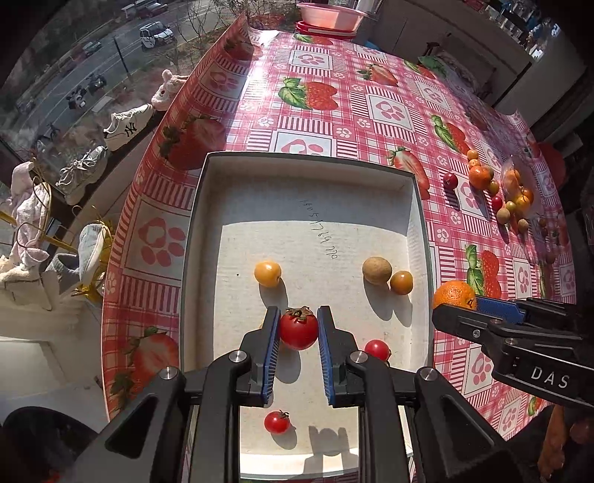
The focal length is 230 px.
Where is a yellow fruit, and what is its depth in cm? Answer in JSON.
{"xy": [376, 267], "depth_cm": 18.9}
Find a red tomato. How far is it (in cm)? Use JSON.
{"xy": [297, 327], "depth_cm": 10.8}
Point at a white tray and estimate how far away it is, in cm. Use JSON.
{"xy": [250, 215], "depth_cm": 20.9}
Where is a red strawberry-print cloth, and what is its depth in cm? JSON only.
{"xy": [372, 119], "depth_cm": 27.2}
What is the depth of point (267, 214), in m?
0.211
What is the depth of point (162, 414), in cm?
4.6
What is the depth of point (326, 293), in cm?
19.9
